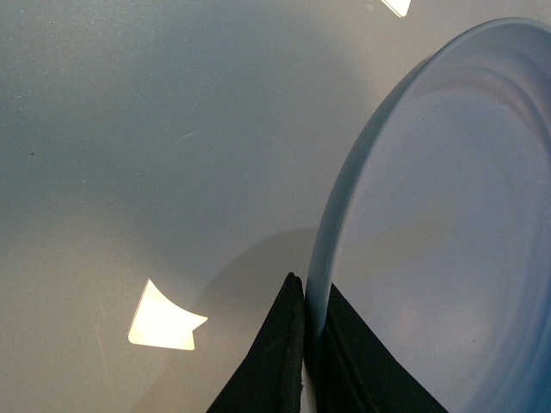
Input: Report the depth value at point (132, 256). Report lengths in millimeters. A rough figure will do.
Output: 183
Input: If I'm looking through this camera, how far away is point (36, 79) in millimeters? A rough figure will do.
Output: 159
Input: For this image, determine the depth of point (193, 158). Report lengths in millimeters. A rough figure will do.
Output: 196
Input: depth of point (169, 231)
Report lengths in millimeters. A rough figure will do.
Output: 192
Input: Measure how far point (36, 79) and point (193, 158) are from each other. Report lengths in millimeters. A rough figure will do.
Output: 81
Input: How far away does point (459, 348) sit from the point where this was shot in millimeters? A rough figure will do.
Output: 162
Input: How far does the camera sit from point (61, 79) in millimeters? A rough figure will do.
Output: 164
Input: How much distance separates the camera from point (447, 310) in millimeters? A rough figure will do.
Output: 153
